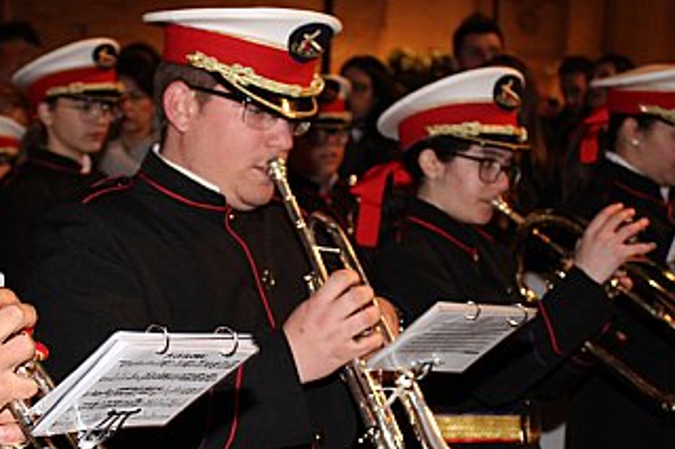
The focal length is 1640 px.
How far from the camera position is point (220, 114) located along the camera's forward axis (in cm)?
382

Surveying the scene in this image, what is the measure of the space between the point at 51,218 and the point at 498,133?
5.34ft

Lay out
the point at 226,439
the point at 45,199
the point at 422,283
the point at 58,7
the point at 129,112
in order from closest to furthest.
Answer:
the point at 226,439 → the point at 422,283 → the point at 45,199 → the point at 129,112 → the point at 58,7

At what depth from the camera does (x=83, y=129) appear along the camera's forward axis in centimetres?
666

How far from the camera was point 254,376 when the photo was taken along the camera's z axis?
137 inches

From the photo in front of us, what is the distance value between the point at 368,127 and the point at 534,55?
820 cm

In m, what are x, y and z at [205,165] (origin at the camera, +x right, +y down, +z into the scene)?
(-0.31, -0.14, 3.85)

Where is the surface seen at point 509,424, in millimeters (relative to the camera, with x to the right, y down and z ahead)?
(523, 611, 5017)

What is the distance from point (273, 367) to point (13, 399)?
1.12 m

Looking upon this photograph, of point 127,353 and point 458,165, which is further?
point 458,165

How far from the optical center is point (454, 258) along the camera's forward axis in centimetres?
496

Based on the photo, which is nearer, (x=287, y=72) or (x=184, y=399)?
(x=184, y=399)

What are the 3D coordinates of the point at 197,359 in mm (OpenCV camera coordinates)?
(-222, 214, 2586)

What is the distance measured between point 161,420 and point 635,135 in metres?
3.51

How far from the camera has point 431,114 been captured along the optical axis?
5.02 meters

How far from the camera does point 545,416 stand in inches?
296

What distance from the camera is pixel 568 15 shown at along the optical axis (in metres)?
17.6

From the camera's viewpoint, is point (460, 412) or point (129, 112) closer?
point (460, 412)

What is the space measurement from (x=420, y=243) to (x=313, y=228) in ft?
2.45

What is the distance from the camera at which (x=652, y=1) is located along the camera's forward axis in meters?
17.2

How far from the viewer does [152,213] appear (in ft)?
12.6

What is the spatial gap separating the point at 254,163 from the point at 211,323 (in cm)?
40

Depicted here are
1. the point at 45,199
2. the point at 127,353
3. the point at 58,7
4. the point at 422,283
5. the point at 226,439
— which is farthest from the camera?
the point at 58,7
